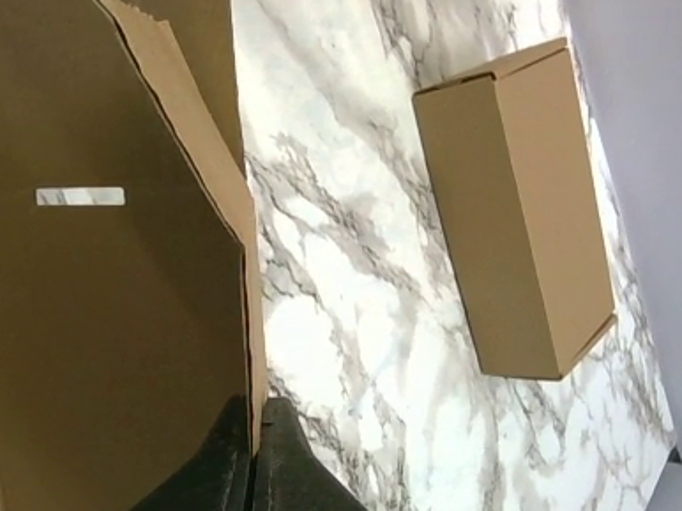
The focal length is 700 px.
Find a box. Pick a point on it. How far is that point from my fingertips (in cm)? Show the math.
Where the fingertips would meet: pixel (260, 412), depth ≈ 14.9 cm
Box: pixel (499, 126), depth ≈ 36.1 cm
Ahead = object depth - fingertip depth = 36.1 - 14.9 = 21.2 cm
Right of the fingertips ≈ 11.6 cm
Down from the fingertips ≈ -12.1 cm
Total distance = sqrt(ahead^2 + right^2 + down^2) = sqrt(21.2^2 + 11.6^2 + (-12.1)^2) = 27.0 cm
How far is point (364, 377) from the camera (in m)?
0.365
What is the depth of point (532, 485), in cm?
49.0
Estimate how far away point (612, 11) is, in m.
0.509
